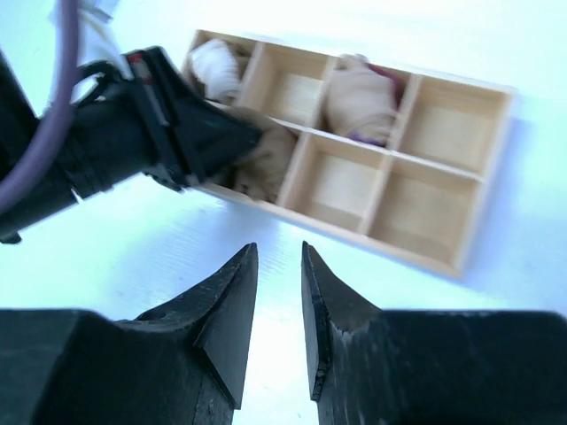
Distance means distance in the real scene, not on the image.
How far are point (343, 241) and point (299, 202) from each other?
58 mm

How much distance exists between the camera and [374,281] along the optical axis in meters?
0.328

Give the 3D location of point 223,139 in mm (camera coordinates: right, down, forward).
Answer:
(-56, -60, 293)

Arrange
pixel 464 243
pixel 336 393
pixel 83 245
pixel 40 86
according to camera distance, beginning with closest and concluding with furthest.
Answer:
pixel 336 393
pixel 464 243
pixel 83 245
pixel 40 86

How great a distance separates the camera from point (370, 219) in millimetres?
316

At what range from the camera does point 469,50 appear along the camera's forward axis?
0.343m

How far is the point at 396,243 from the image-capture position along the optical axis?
0.330m

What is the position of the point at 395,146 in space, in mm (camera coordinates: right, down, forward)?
(91, -56, 301)

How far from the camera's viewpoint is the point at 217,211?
37.9cm

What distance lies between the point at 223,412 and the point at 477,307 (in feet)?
0.935

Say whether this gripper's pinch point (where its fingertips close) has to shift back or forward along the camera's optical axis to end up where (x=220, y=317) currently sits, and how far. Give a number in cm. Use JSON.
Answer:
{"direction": "back", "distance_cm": 6.9}

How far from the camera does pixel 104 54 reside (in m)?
0.220

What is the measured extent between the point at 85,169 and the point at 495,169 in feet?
1.106

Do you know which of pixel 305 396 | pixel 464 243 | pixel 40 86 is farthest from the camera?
pixel 40 86

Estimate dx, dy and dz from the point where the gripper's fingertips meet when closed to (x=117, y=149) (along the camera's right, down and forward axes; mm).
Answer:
(-111, -60, 83)

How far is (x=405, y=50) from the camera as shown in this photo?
1.178 feet

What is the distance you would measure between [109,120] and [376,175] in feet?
0.778

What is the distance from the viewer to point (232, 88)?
34.7 centimetres

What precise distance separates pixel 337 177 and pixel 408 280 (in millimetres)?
120

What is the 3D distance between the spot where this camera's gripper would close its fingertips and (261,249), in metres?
0.213

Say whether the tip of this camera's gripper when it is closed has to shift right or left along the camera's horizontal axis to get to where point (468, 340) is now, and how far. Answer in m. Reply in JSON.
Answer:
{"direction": "right", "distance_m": 0.022}

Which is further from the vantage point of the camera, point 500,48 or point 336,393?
point 500,48

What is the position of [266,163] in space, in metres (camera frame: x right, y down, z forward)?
(-0.023, -0.044, 0.321)

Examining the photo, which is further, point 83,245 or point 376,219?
point 83,245

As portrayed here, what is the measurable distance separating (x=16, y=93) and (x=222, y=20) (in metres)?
0.309

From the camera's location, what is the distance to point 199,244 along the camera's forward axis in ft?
1.237

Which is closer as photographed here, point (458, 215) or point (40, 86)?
point (458, 215)
